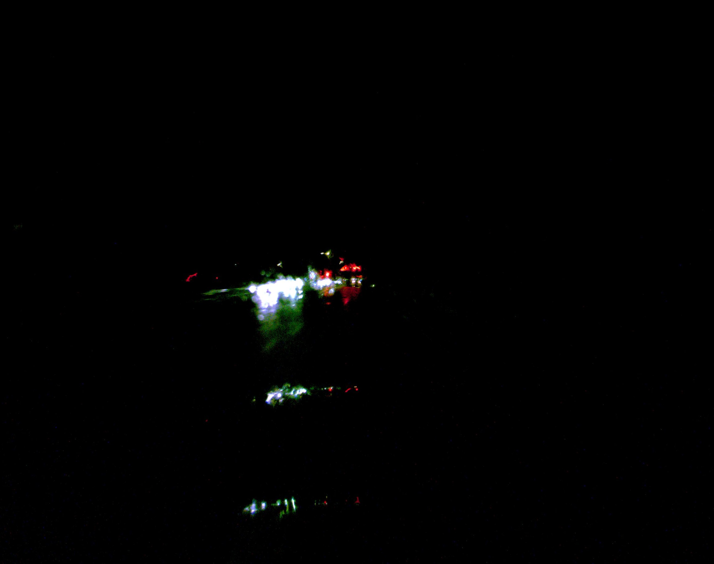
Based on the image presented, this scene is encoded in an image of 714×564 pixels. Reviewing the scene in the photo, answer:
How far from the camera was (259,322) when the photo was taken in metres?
9.99

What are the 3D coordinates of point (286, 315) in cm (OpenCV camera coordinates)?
(-337, 154, 1197)

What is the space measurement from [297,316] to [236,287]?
1425 inches

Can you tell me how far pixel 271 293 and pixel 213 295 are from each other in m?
9.07

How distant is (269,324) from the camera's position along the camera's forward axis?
949cm

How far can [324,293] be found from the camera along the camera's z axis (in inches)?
2215

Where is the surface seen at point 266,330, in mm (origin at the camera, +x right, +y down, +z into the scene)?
(-2930, 1515, 8198)

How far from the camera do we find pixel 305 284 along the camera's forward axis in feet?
183

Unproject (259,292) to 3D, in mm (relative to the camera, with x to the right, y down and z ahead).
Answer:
(-14209, 1576, 36982)

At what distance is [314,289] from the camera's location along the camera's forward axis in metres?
56.0

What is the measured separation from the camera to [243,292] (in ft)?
121

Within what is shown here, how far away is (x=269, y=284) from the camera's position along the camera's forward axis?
37390mm

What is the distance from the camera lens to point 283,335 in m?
7.57

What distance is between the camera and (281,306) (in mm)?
15704
